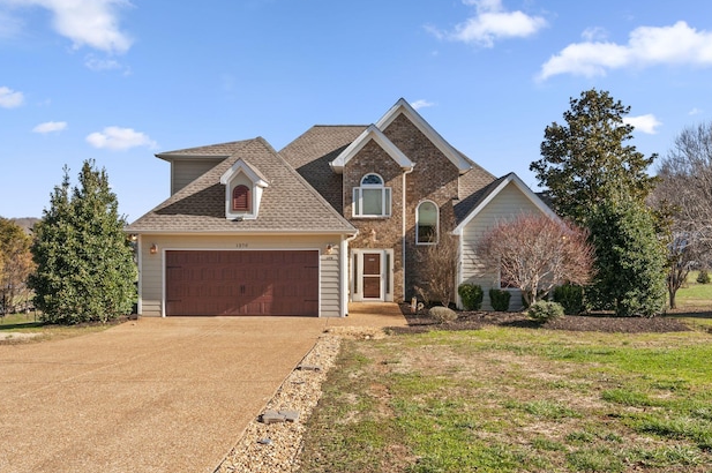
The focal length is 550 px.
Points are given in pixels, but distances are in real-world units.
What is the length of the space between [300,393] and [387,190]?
48.9 feet

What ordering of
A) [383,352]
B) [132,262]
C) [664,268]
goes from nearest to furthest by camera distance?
[383,352]
[132,262]
[664,268]

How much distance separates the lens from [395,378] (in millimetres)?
8748

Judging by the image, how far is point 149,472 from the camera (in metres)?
5.05

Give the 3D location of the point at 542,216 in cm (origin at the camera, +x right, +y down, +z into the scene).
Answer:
(660, -71, 1930)

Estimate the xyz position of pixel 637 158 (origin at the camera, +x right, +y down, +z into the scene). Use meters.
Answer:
(12.48, -3.45, 24.24)

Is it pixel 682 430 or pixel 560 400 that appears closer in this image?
pixel 682 430

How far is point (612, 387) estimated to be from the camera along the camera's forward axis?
8182 mm

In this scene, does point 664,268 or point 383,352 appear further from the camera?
point 664,268

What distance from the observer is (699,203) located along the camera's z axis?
23.6 metres

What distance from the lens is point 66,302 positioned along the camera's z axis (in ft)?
52.8

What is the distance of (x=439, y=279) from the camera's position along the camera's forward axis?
20.2m

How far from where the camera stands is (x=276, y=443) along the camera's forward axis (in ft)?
18.8

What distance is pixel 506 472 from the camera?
16.1 feet

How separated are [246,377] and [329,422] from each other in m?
2.96

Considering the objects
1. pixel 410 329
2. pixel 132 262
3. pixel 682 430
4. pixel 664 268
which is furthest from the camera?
pixel 664 268

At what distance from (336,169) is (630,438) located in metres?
17.7

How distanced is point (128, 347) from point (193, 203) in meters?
7.40

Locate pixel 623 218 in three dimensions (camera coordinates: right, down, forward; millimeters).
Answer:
(8566, -573, 17494)

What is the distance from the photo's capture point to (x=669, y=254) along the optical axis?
75.7 ft

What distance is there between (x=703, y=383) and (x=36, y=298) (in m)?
17.0

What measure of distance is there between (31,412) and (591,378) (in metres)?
8.14

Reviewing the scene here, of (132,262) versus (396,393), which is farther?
(132,262)
